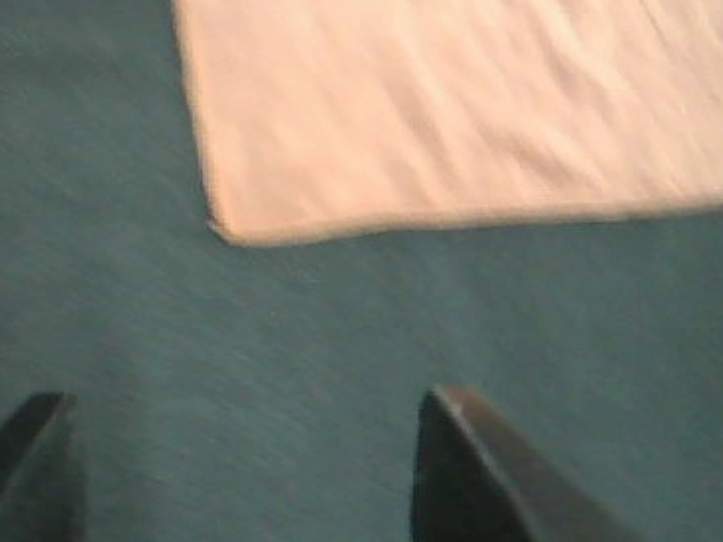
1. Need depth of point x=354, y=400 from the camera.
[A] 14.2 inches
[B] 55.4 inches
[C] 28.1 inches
A
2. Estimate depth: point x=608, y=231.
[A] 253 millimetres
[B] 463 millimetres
B
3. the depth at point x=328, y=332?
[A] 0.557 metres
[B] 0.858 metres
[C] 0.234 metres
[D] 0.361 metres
D
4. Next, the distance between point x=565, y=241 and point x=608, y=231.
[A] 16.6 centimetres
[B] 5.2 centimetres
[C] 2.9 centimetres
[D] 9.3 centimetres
C
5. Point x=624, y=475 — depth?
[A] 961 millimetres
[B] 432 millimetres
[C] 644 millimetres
B
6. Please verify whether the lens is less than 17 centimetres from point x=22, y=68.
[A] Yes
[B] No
B
